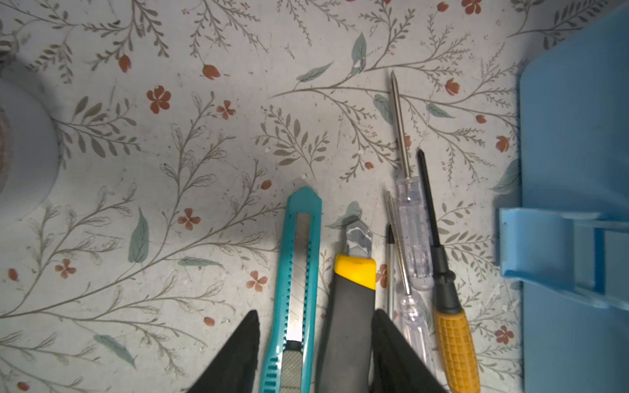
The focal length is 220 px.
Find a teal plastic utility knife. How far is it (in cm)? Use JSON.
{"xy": [287, 366], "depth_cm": 14.9}
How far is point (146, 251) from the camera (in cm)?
15.3
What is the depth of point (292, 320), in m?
0.159
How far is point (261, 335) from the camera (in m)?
0.160
